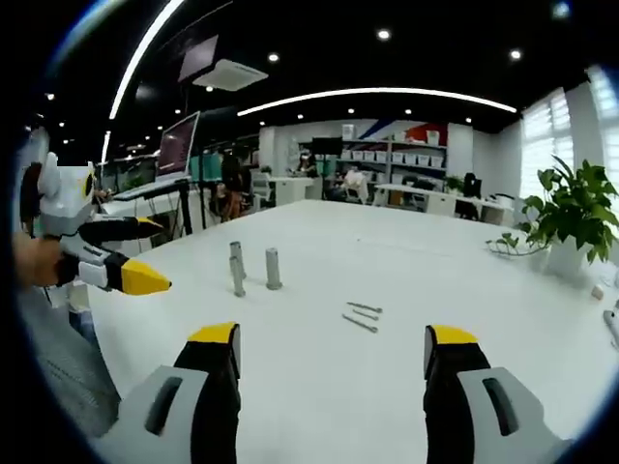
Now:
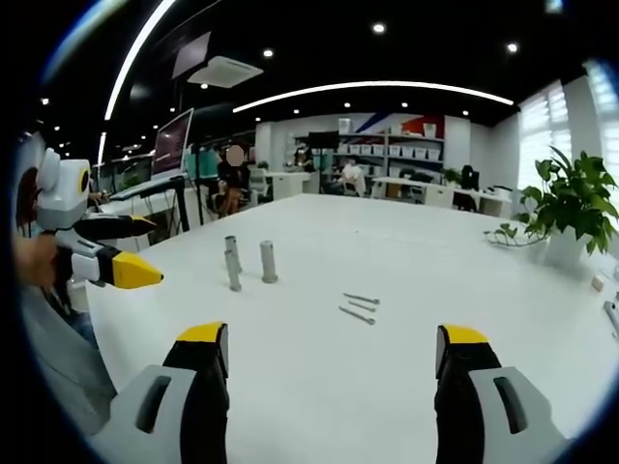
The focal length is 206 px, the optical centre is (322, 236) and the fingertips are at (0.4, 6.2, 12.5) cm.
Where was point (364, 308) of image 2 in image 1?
[367, 316]
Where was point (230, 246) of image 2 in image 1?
[235, 251]
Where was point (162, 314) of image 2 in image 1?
[167, 317]
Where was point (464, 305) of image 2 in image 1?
[463, 313]
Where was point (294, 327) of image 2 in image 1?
[298, 333]
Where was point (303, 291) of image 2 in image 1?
[307, 298]
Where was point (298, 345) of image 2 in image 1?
[302, 351]
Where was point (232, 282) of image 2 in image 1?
[237, 288]
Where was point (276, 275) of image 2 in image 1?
[280, 283]
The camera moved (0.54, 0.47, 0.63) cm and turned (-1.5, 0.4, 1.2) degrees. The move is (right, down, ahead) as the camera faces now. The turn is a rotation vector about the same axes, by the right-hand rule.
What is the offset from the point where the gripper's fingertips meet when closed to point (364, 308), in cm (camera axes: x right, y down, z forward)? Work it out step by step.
In image 1: (367, 316)
Lens distortion: small
Corrected for the turn = (367, 316) rotated by (1.5, -0.4, -1.2) degrees = (367, 309)
Parallax in x = 367 - 364 = 3 px, too small to triangulate
Estimated depth ≈ 25.5 cm
Right of the camera ≈ 5.5 cm
Down from the camera ≈ 9.5 cm
Offset = (right, down, depth) - fingertips = (5.5, 9.5, 25.5) - (0.4, 6.2, 12.5) = (5.1, 3.3, 13.0) cm
Between the fingers? no
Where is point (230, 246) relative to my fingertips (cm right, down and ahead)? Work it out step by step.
In image 1: (235, 251)
Lens distortion: small
Corrected for the turn = (235, 251) rotated by (1.5, -0.4, -1.2) degrees = (234, 247)
Parallax in x = 234 - 230 = 4 px, too small to triangulate
Estimated depth ≈ 31.6 cm
Right of the camera ≈ -15.1 cm
Down from the camera ≈ 1.6 cm
Offset = (right, down, depth) - fingertips = (-15.1, 1.6, 31.6) - (0.4, 6.2, 12.5) = (-15.5, -4.6, 19.1) cm
Between the fingers? no
